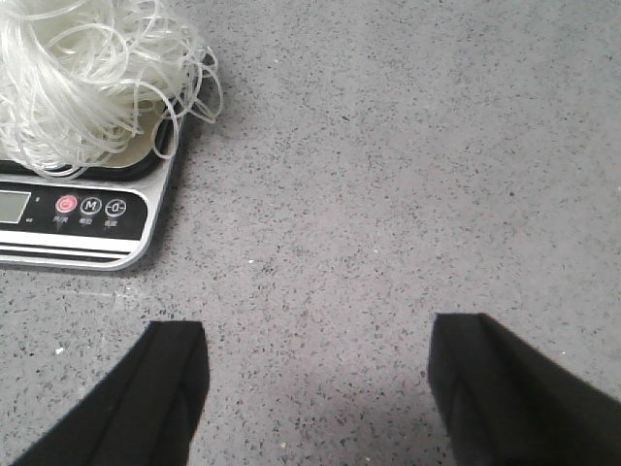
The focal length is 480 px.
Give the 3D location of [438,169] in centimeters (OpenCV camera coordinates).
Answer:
(9.0, -3.6, 33.1)

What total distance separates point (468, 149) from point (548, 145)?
5.8 cm

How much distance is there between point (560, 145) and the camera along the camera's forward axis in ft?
1.132

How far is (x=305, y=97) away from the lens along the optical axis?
36.5 cm

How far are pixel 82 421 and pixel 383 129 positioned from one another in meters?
0.303

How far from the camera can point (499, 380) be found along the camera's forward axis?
0.313 ft

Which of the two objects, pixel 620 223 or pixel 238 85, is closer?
pixel 620 223

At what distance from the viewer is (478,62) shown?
1.281 ft

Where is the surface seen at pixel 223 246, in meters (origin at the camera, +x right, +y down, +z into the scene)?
(-0.052, 0.015, 0.295)

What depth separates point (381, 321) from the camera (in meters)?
0.271

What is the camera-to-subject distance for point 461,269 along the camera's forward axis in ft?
0.952

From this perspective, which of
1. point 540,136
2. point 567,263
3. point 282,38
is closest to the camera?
point 567,263

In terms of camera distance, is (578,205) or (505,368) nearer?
(505,368)

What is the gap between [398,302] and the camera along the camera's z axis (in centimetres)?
27.8

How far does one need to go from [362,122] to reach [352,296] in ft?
0.455

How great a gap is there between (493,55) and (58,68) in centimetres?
32.3

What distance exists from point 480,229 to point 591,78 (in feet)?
0.602

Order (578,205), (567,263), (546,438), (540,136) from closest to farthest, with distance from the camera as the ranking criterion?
(546,438) → (567,263) → (578,205) → (540,136)

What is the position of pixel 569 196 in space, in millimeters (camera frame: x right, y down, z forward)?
(174, -17, 321)

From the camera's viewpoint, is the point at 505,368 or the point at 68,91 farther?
the point at 68,91

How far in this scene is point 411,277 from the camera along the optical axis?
11.29 inches

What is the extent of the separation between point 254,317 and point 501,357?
0.605 feet

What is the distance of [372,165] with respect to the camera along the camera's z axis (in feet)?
1.087
